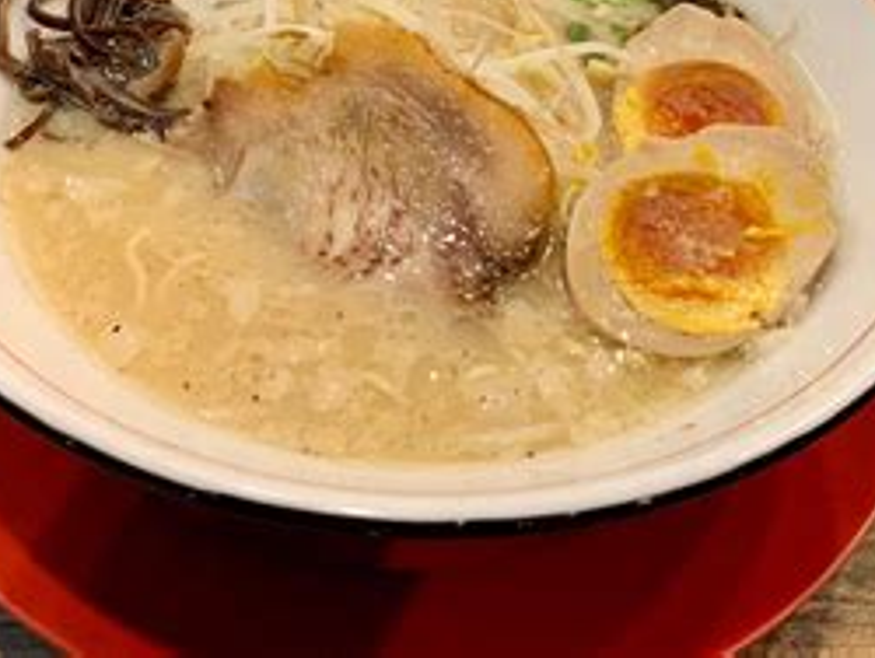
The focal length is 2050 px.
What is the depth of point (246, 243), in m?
0.44
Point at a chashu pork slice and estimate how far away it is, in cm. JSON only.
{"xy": [386, 162], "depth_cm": 44.9}
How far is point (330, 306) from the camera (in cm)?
42.3
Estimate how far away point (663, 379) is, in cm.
40.7
